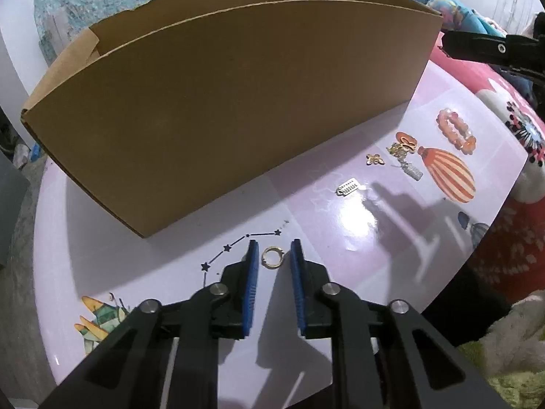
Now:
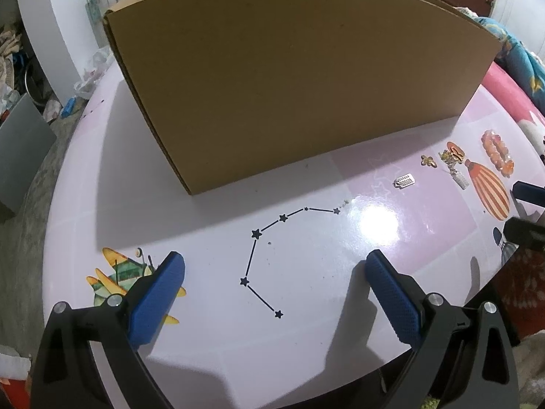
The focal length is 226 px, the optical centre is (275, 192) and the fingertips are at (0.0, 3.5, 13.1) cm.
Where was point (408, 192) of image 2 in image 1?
[352, 197]
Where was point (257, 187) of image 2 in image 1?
[201, 220]
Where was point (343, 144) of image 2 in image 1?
[278, 161]
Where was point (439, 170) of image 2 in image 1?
[387, 166]
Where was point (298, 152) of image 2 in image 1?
[232, 180]
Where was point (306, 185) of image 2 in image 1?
[246, 211]
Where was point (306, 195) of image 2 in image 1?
[247, 222]
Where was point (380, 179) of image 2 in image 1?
[321, 191]
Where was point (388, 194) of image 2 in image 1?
[330, 204]
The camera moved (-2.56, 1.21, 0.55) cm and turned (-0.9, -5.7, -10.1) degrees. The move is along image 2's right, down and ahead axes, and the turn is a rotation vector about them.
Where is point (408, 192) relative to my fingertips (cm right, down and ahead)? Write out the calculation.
In image 1: (352, 197)
Lens distortion: too large to triangulate
Depth ≈ 13.7 cm
Right of the camera ≈ 9.2 cm
Down from the camera ≈ 0.0 cm
From the fingertips = (right, down, depth) - fingertips = (9.2, 0.0, 13.7) - (0.0, 3.5, 13.1) = (9.2, -3.5, 0.6) cm
Would the fingertips close on that exact spot? no
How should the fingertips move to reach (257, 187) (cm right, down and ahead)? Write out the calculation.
In image 1: (201, 220)
Lens distortion: too large to triangulate
Depth ≈ 13.9 cm
Right of the camera = (x - centre x) · depth / focal length = (257 - 275) · 13.9 / 226 = -1.1 cm
Down from the camera = (y - centre y) · depth / focal length = (187 - 192) · 13.9 / 226 = -0.3 cm
From the fingertips = (right, down, depth) - fingertips = (-1.1, -0.3, 13.9) - (0.0, 3.5, 13.1) = (-1.1, -3.8, 0.8) cm
Would the fingertips close on that exact spot? no
